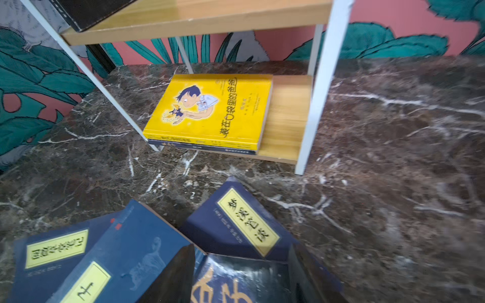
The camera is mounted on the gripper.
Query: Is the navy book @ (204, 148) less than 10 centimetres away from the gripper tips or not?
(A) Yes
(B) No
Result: B
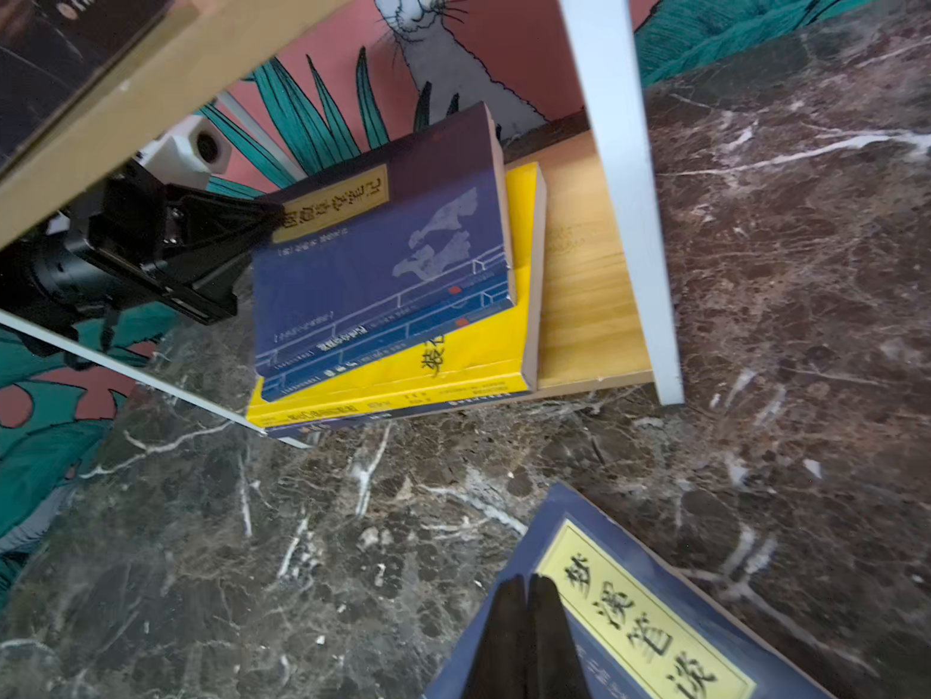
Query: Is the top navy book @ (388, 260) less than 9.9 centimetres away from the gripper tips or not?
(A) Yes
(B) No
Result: B
